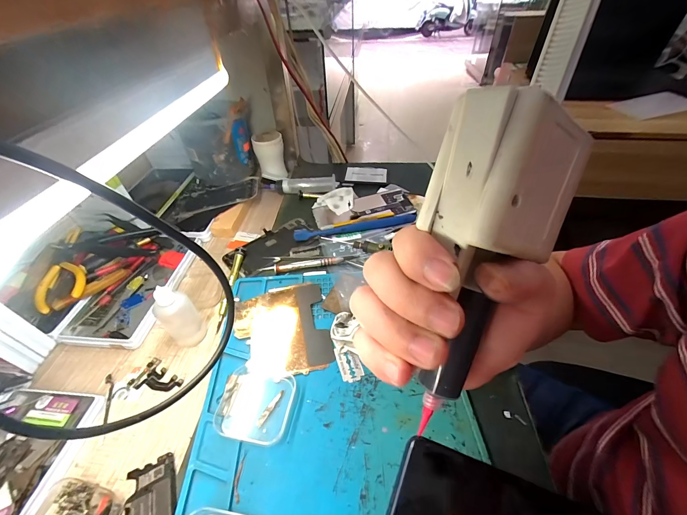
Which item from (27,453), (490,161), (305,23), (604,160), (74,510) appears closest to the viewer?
(490,161)

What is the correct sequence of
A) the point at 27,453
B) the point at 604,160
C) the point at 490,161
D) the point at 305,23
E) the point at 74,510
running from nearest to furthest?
the point at 490,161
the point at 74,510
the point at 27,453
the point at 604,160
the point at 305,23

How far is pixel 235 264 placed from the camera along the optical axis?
40.7 cm

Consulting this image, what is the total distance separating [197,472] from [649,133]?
95.1 cm

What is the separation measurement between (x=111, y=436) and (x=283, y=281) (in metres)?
0.222

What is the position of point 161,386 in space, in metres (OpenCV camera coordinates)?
(-0.186, 0.132, 0.305)

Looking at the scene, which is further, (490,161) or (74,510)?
(74,510)

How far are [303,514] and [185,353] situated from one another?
0.654ft

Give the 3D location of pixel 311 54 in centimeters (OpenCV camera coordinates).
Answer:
(-10.5, -67.8, 99.6)

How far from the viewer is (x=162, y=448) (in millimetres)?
264

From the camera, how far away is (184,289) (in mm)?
398

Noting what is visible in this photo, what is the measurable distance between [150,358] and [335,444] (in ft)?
0.728

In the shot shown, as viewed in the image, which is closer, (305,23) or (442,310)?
(442,310)

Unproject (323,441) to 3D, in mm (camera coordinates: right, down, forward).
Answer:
(-18, 160, 259)

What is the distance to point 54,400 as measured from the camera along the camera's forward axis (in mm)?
290

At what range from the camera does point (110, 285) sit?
38.2 cm

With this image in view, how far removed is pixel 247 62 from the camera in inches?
19.36

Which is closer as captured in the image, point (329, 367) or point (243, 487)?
point (243, 487)

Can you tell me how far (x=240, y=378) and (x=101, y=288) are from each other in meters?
0.229

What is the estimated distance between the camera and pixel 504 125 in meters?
0.109

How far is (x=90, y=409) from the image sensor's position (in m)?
0.284

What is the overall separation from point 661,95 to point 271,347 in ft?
3.286

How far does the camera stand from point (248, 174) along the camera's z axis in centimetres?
56.5
